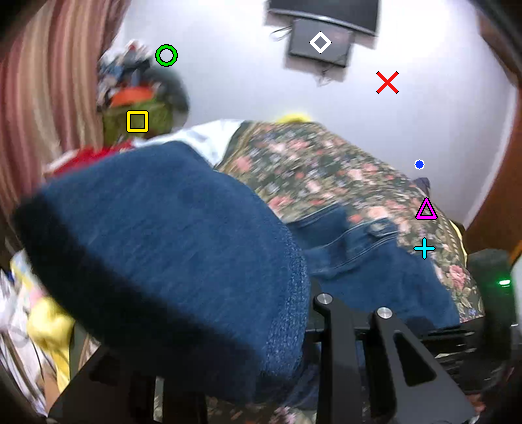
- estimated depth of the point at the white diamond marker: 89.2 centimetres.
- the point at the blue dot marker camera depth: 126.0 centimetres.
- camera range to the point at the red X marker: 98.4 centimetres.
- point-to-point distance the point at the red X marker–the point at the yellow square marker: 174.1 centimetres.
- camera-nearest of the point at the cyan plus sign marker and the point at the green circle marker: The point at the cyan plus sign marker.
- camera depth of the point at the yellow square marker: 105.2 centimetres.
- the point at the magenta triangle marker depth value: 46.2 centimetres.
